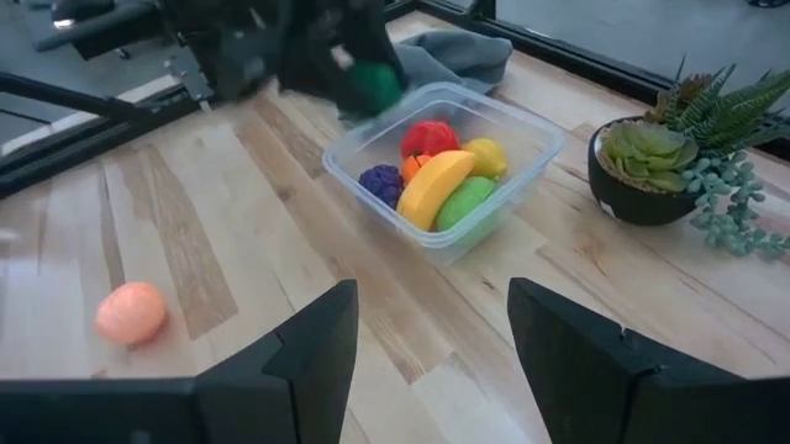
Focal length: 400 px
Prompt: The tupperware at 519,154 — how far ahead of the fingertips along the approach axis in centimeters? Round it. Write numbers in words.
Response: thirty centimetres

Prompt: How far should the end effector advance along its axis to be level with the yellow banana at 432,183 in centimeters? Round it. Write numbers in words.
Response: twenty-three centimetres

Prompt: Horizontal alignment with the tupperware at 519,154 requires moving which way, left or right?
Response: right

